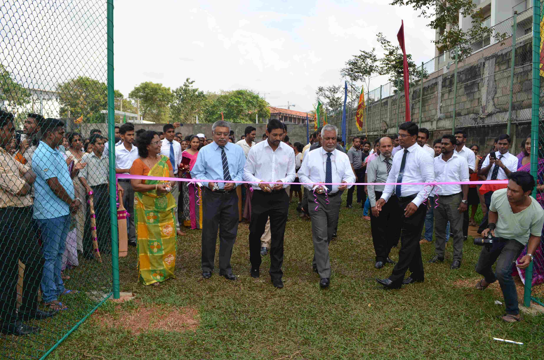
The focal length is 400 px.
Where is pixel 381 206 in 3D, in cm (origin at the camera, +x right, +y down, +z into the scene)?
(134, 33, 495)

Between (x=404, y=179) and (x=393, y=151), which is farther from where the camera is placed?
(x=393, y=151)

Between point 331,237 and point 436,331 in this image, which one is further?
point 331,237

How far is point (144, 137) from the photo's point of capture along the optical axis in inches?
193

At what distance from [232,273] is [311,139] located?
21.8 feet

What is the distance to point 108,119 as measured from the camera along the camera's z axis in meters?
4.16

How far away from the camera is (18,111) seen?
113 inches

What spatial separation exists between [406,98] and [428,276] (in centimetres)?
333

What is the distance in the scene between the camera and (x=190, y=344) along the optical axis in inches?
138

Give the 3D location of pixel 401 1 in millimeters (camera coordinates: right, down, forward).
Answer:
(4758, -6603, 14875)

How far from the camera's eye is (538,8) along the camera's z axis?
4008 mm

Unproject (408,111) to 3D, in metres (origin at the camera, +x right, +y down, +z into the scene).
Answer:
(2.43, -1.21, 7.17)

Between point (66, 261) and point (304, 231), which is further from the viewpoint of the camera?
point (304, 231)

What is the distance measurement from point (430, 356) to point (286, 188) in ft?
9.41

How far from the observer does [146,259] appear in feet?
16.1

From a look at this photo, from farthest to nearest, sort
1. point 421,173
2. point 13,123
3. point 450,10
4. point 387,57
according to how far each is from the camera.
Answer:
point 387,57, point 450,10, point 421,173, point 13,123

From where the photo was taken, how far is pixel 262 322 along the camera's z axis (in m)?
3.92

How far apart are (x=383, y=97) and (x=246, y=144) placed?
1243 centimetres

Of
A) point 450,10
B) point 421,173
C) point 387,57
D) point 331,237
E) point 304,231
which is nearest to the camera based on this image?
point 421,173

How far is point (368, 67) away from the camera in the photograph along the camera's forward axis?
25781 millimetres

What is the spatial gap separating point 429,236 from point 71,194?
224 inches

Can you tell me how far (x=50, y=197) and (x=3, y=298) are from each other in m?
0.92

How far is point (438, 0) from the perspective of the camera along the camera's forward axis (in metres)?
15.0
